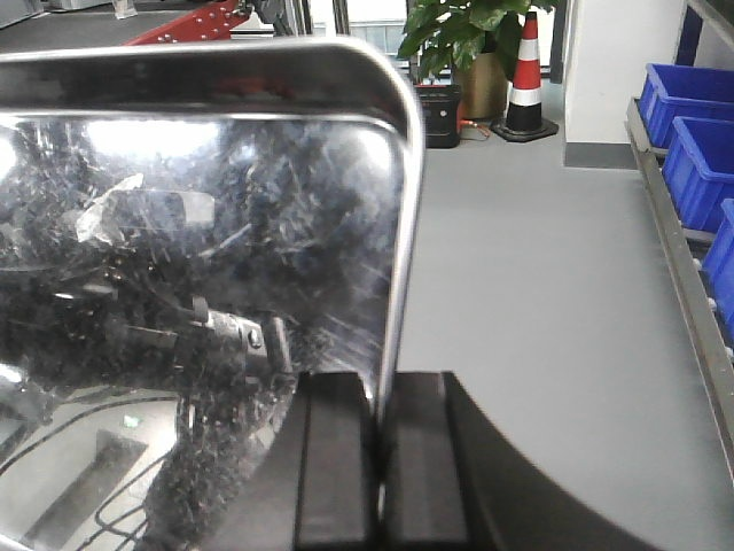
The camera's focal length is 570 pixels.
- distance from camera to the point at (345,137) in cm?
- 18.1 cm
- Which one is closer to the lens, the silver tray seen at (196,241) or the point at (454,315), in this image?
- the silver tray seen at (196,241)
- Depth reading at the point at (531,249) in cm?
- 201.1 cm
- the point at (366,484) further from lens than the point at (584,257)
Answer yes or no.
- no
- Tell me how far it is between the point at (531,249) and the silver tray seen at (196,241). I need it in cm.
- 192.1 cm
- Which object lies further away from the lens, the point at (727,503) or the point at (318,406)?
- the point at (727,503)
